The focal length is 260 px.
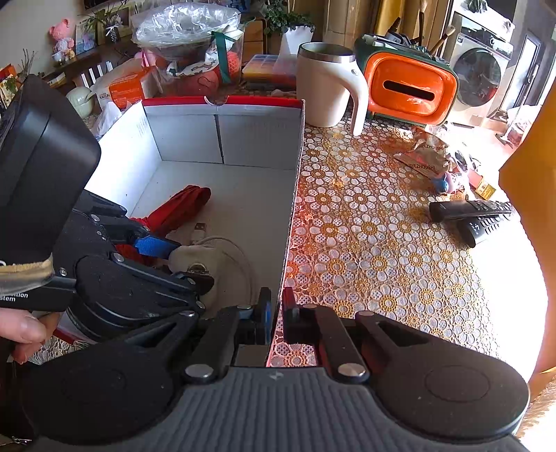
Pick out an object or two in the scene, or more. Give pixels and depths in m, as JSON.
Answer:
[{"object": "toy", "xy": [205, 259], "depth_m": 0.223}, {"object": "cream mug", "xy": [327, 90], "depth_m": 0.342}, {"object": "floral tablecloth", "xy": [375, 243], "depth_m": 0.279}, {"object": "orange tissue holder", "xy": [410, 90], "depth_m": 0.361}, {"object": "snack wrapper", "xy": [422, 156], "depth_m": 0.343}]

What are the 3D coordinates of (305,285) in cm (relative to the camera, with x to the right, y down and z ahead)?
(3.0, 5.3, 25.2)

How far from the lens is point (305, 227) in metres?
0.293

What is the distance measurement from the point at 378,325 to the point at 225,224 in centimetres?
23.4

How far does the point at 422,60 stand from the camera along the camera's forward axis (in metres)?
0.306

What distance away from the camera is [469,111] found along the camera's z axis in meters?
1.374

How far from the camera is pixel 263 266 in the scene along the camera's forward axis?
259 mm

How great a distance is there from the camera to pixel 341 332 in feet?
0.243

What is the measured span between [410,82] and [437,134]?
0.331ft

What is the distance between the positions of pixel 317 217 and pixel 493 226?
10.45 inches

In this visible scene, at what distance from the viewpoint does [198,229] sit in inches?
11.05

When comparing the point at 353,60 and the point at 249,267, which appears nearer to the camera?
the point at 249,267

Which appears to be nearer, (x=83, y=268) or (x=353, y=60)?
(x=83, y=268)

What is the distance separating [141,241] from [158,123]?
20.0 cm

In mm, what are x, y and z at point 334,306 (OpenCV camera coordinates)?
(57, 72, 239)

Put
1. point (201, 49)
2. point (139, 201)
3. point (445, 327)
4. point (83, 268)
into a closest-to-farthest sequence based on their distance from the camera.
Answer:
point (83, 268)
point (445, 327)
point (139, 201)
point (201, 49)

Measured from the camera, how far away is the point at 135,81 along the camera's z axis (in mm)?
423

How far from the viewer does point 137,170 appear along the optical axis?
0.296m
